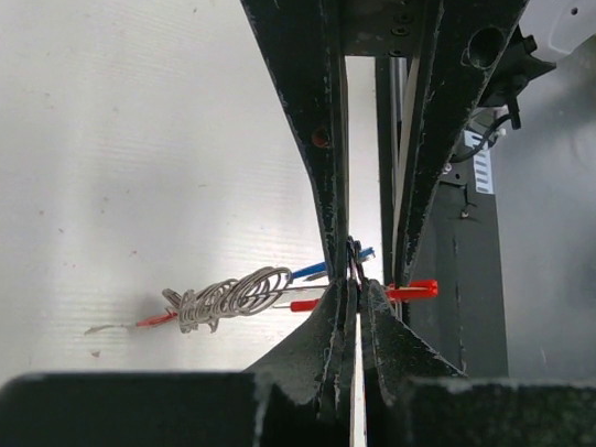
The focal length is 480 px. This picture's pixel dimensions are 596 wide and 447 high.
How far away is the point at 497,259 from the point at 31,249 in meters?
0.428

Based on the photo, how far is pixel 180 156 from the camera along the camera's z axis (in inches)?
15.29

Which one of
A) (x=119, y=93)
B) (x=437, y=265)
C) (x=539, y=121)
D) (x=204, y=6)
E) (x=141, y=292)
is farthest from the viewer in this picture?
(x=539, y=121)

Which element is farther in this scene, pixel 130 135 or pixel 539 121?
pixel 539 121

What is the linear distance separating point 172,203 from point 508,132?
408 mm

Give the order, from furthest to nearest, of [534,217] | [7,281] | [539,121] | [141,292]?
1. [539,121]
2. [534,217]
3. [141,292]
4. [7,281]

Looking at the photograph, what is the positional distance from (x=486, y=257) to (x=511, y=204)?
0.276 ft

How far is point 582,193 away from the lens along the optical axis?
60.1 centimetres

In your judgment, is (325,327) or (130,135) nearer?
(325,327)

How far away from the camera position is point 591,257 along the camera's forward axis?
579mm

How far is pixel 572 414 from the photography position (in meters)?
0.029

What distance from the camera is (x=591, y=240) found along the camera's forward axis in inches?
23.11

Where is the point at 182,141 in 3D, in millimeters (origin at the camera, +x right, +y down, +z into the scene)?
(-89, -64, 392)

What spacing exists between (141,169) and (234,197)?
0.234ft

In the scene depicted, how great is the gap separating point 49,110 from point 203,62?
0.404 ft

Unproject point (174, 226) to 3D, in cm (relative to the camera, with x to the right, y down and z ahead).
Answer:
(-9.1, 0.2, 37.5)

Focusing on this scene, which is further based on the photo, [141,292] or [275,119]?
[275,119]

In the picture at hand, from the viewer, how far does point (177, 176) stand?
384 mm

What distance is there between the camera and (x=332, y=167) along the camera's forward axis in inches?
5.10

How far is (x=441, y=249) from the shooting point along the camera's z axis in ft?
1.562

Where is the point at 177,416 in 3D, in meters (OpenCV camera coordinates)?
(-0.008, 0.013, 0.033)

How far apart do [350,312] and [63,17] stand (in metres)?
0.366

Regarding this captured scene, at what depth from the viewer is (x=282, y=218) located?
41.2 centimetres
